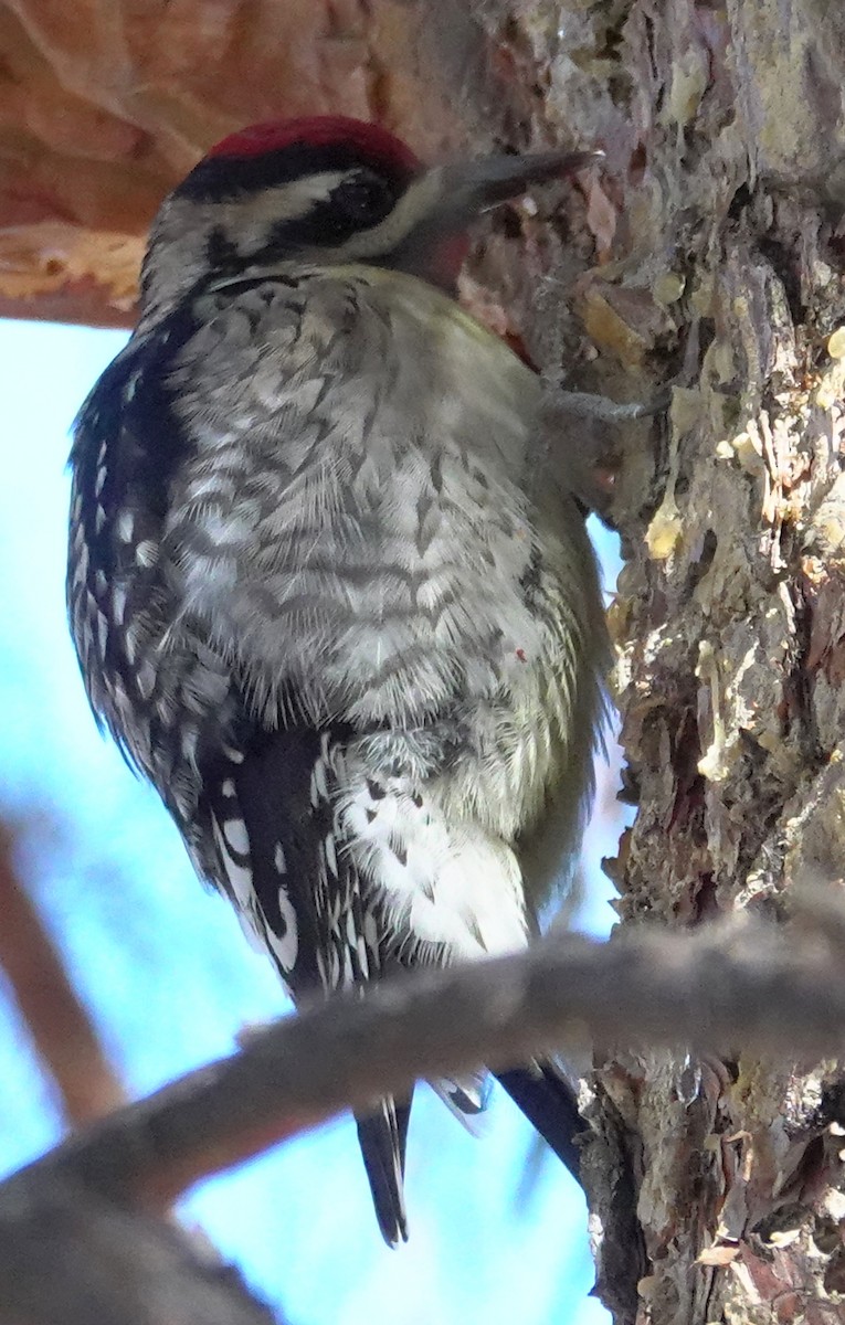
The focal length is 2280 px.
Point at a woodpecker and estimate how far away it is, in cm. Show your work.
Position in the image: (346, 578)
Edges: (274, 125), (401, 1238)
Apparent span = √((401 − 274)² + (1238 − 125)²) = 1120 px
Actual span ≈ 17.5 cm
Depth = focal length × actual span ÷ apparent span = 2280 × 17.5 ÷ 1120 = 35.6 cm
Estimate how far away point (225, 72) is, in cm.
41.9
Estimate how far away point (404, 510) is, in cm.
34.6
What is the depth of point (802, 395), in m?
0.305
